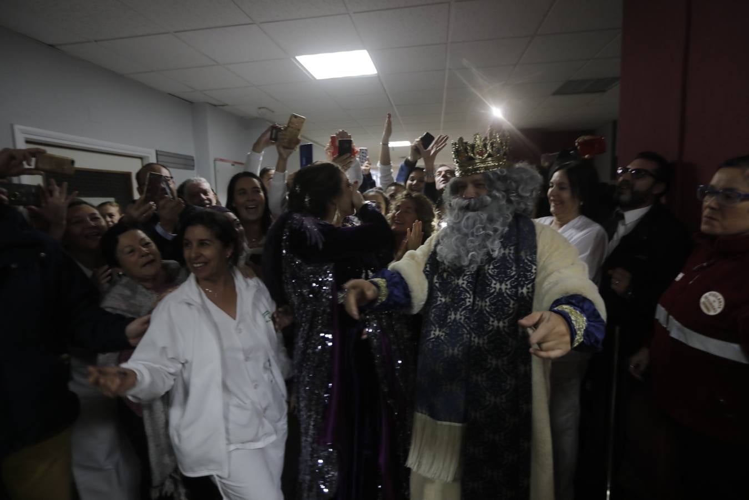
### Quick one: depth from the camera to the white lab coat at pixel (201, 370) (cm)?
about 136.0cm

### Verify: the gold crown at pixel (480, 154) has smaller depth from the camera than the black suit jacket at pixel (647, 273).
yes

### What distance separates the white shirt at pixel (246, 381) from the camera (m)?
about 1.431m

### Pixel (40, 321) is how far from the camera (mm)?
about 1341mm

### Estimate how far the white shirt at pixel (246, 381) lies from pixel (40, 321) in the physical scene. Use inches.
about 25.7in

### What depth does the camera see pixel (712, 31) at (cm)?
about 154.8cm

